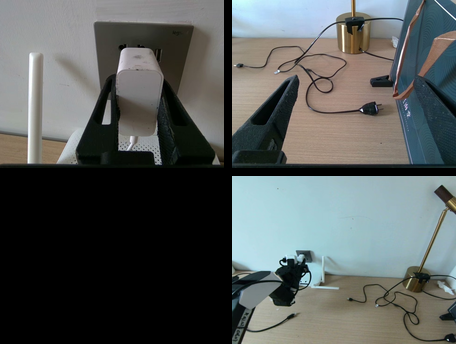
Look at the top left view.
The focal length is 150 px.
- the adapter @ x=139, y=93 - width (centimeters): 2.9
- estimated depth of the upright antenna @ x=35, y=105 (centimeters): 15.5
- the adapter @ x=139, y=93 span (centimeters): 7.1
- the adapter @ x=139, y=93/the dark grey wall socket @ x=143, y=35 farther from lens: dark grey wall socket
